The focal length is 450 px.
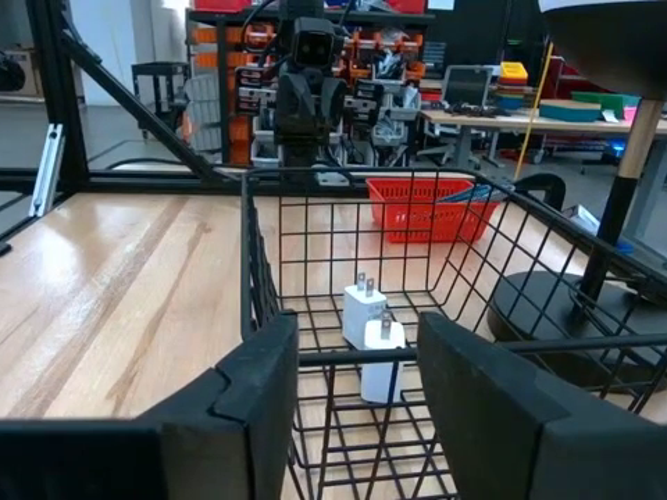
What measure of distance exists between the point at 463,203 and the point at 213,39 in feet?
7.918

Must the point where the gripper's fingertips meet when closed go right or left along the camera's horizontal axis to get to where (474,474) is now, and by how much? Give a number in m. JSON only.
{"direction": "right", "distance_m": 0.019}

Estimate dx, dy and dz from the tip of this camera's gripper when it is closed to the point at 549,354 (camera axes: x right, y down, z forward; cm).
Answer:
(16.3, 6.3, 24.9)

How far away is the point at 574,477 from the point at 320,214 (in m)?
0.628

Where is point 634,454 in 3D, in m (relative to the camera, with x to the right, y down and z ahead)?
(0.029, 0.020, 0.044)

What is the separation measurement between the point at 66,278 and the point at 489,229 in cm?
54.2

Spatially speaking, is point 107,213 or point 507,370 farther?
point 107,213

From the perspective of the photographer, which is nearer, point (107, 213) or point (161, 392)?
point (161, 392)

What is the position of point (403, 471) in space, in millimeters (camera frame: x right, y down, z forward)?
(42, 133, 271)

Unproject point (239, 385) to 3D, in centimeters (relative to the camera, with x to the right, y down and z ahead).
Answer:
(-1.4, 2.1, 6.8)

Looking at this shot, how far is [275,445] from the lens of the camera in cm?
7.8

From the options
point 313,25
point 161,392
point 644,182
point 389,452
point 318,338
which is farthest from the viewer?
point 644,182

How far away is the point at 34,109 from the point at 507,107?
5.203m

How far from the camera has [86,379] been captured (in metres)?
0.323

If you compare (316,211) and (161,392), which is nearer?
(161,392)

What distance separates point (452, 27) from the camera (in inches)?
119.07

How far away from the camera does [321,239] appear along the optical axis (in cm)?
58.9

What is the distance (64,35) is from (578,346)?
73.5 cm

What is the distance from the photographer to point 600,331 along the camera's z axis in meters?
0.370

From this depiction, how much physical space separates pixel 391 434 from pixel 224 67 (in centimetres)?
254.3

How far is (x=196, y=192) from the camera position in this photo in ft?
2.389

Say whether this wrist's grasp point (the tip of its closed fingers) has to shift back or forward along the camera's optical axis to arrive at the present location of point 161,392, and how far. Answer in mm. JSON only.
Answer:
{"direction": "forward", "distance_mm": 208}

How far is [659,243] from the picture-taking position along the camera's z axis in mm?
2763

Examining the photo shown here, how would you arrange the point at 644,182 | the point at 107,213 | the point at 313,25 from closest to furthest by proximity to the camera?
the point at 313,25 → the point at 107,213 → the point at 644,182

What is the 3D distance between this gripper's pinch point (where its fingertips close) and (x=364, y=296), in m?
0.257

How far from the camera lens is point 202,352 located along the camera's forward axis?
1.186 feet

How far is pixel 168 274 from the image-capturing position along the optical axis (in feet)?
1.570
